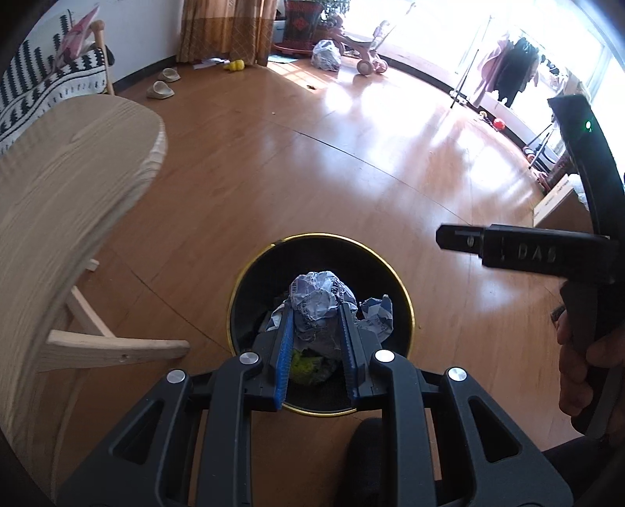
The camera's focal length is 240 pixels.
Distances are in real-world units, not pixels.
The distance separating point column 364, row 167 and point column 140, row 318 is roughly 892 mm.
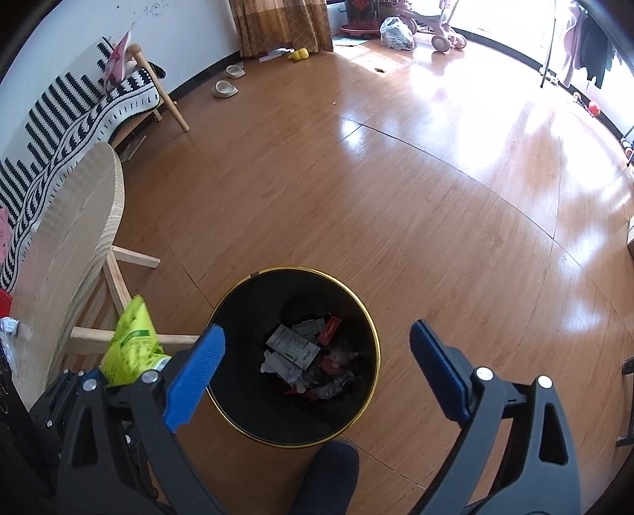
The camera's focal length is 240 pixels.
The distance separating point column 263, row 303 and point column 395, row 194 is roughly 486 mm.
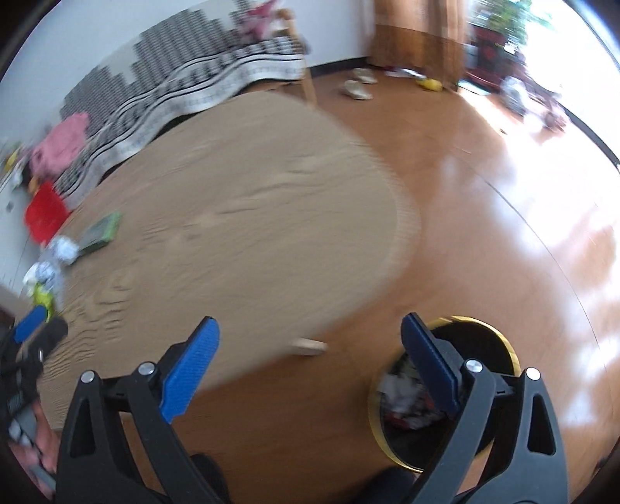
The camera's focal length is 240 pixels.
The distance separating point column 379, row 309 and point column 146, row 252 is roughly 538 mm.
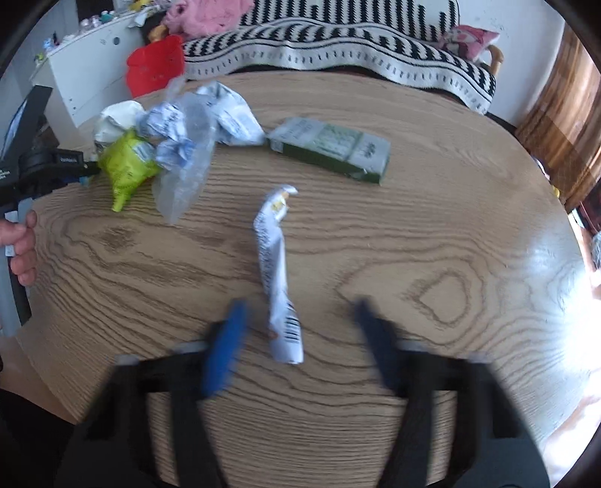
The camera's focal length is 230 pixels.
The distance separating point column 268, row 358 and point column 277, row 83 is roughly 368 mm.
